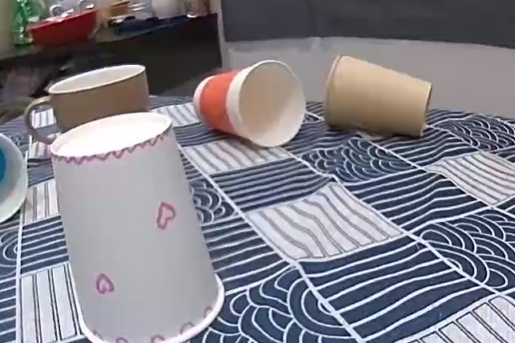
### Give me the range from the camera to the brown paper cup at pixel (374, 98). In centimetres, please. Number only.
41.2

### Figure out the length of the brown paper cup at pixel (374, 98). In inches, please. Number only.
3.5

